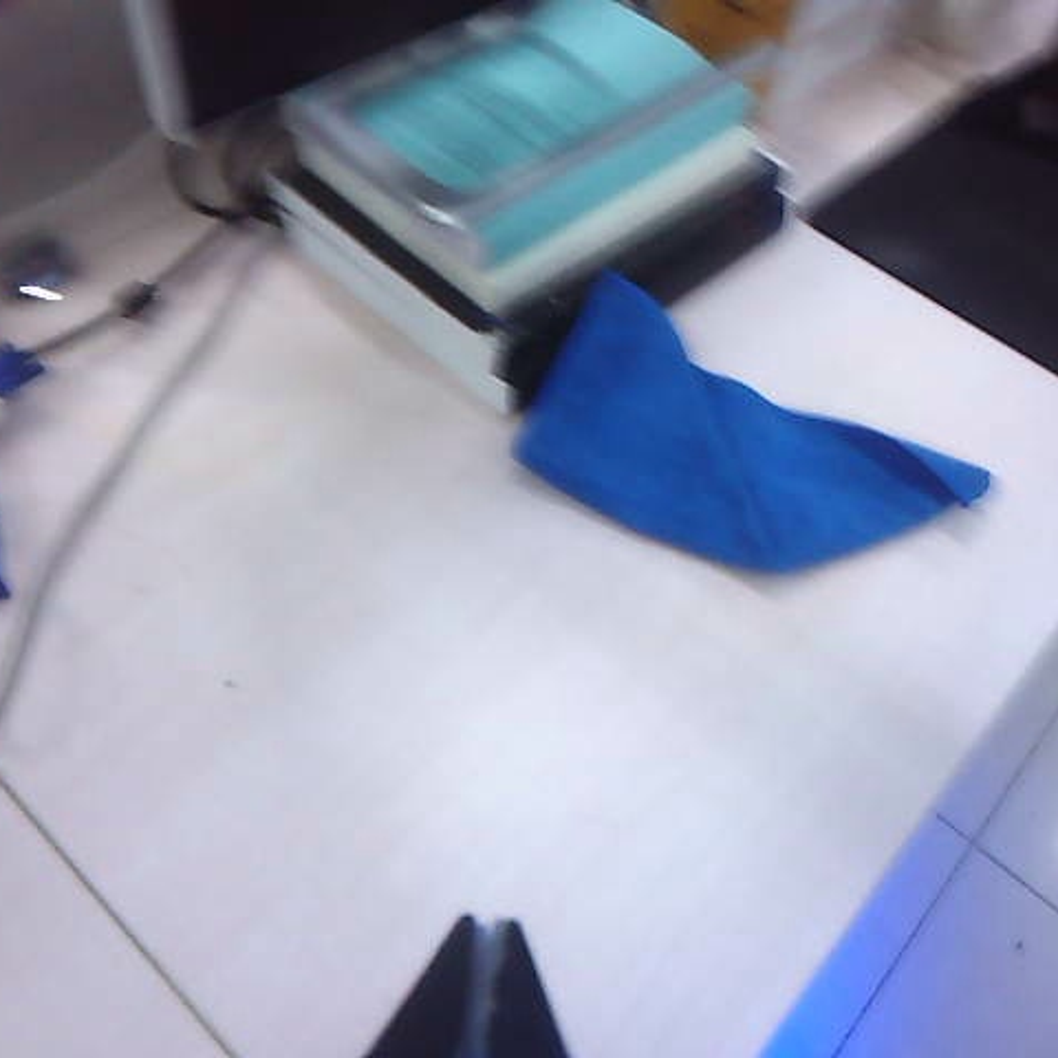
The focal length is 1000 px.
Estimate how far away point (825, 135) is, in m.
0.84
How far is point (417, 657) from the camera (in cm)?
51.1
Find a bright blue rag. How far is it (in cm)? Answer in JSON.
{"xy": [677, 450], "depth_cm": 59.6}
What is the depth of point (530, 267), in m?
0.59
